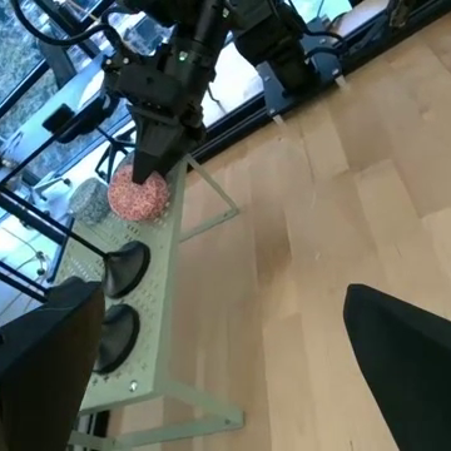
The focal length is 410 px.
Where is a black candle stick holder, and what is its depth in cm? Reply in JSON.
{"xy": [127, 262], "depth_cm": 42.7}
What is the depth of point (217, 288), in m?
0.541
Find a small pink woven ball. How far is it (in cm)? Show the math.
Pixel: (138, 201)
Edges: (109, 185), (166, 204)
Apparent size = √((166 - 109)² + (204 - 185)²) = 60 px
True size ≈ 6.8 cm
Distance from the camera = focal length × true size / apparent size = 410 × 6.8 / 60 = 46.5 cm
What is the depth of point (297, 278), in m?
0.463
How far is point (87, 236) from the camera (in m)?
0.571
